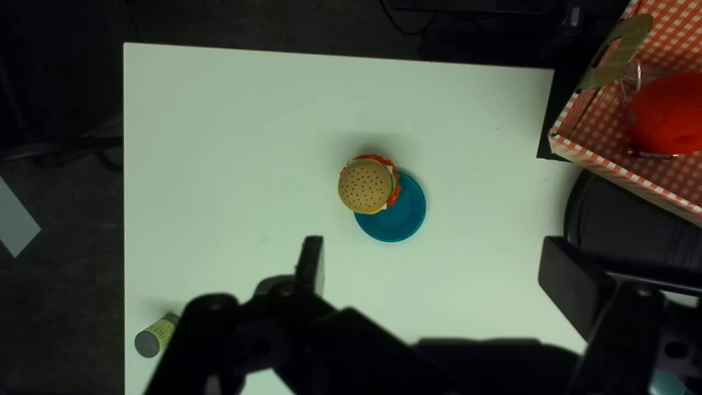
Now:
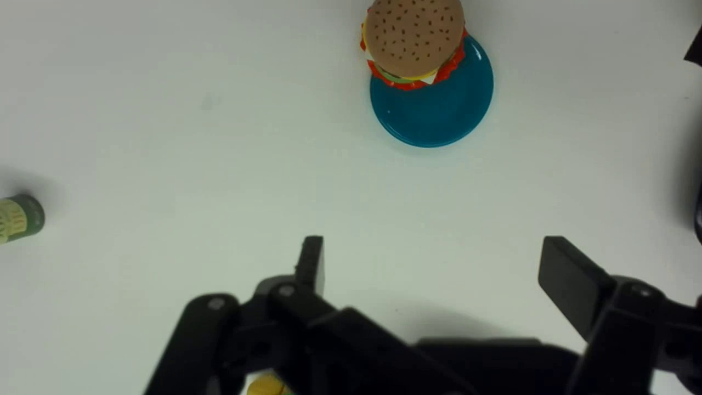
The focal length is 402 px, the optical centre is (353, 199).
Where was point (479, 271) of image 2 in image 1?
[450, 310]
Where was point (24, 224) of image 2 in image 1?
hidden
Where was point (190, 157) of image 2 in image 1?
[259, 273]
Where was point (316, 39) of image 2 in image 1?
[316, 191]
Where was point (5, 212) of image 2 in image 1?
[164, 328]
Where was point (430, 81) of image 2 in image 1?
[384, 207]
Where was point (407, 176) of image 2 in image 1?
[390, 260]
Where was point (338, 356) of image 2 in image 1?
on the gripper
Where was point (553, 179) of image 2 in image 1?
[479, 244]
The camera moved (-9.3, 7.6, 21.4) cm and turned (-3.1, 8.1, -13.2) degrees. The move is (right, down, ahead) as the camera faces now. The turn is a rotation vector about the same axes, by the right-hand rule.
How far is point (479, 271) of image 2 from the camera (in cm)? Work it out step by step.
Match in image 1: (450, 310)
Lens distortion: small
With the camera's turn undone = (450, 310) rotated by (3.1, -8.1, 13.2) degrees = (367, 297)
Shift in x = 367 − 479 = -112 px
Pixels from centre = 367 − 353 = 14 px
Depth = (focal length × move right − pixels from centre × move ahead) ÷ shift = (402 × (-9.3) − 14 × 21.4) ÷ (-112) = (-3738.6 − 299.6) ÷ (-112) = -4038.2 ÷ (-112) = 36.1 cm
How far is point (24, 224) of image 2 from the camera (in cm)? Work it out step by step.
Match in image 1: hidden, so can't triangulate
Depth ≈ 39.2 cm
